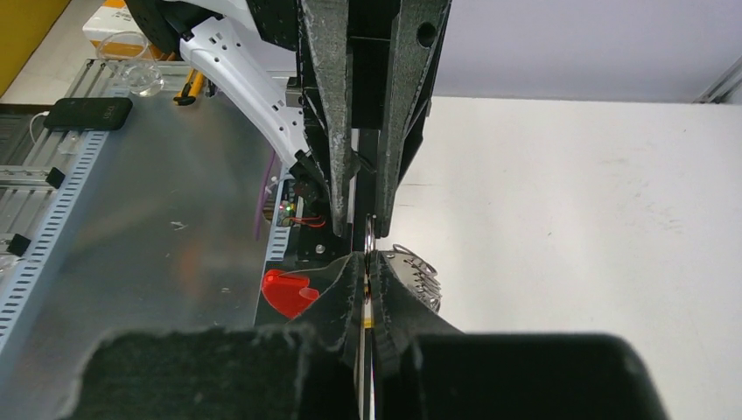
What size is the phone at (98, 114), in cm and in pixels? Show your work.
Physical size ≈ 15.2 cm
Opposite edges: (49, 114), (128, 114)
Size in pixels = 128 - 49 = 79 px
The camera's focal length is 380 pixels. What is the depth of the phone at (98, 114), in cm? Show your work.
Depth = focal length × physical size / size in pixels = 380 × 15.2 / 79 = 73.1 cm
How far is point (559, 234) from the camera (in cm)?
58.6
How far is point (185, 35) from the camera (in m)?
0.427
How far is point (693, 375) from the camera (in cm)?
48.6
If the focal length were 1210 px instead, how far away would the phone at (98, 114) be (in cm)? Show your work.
Depth = focal length × physical size / size in pixels = 1210 × 15.2 / 79 = 232.8 cm
